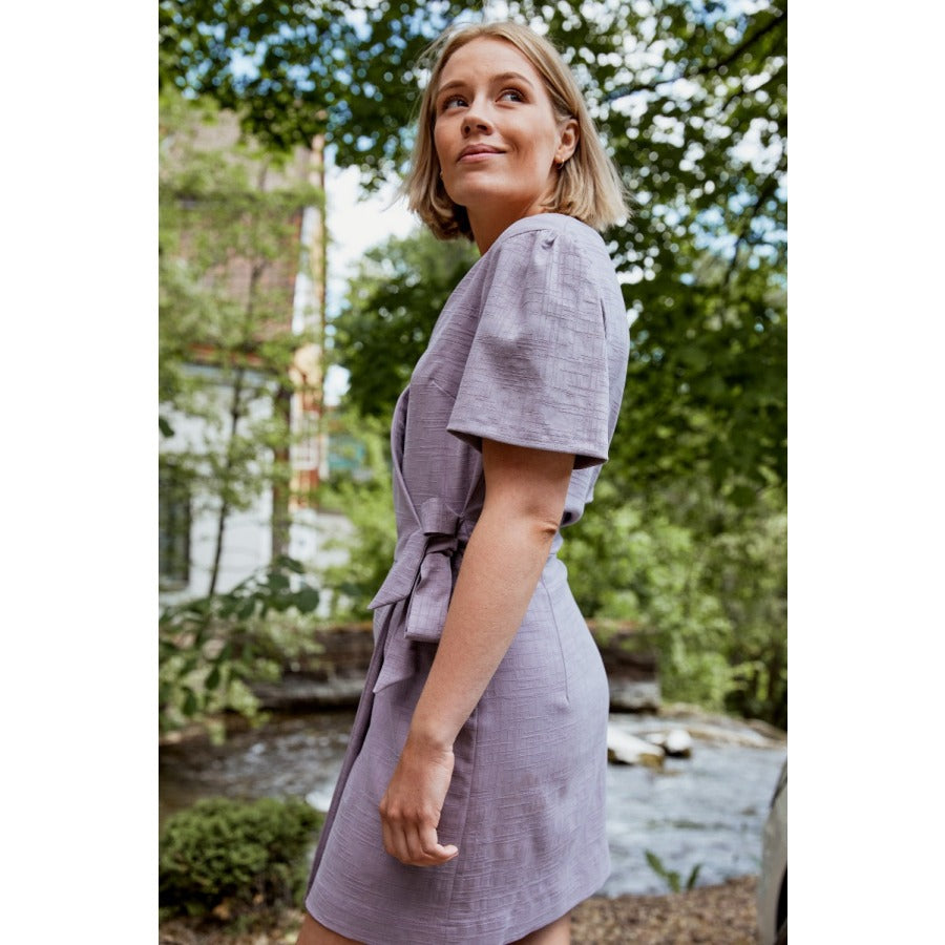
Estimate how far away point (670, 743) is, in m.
7.72
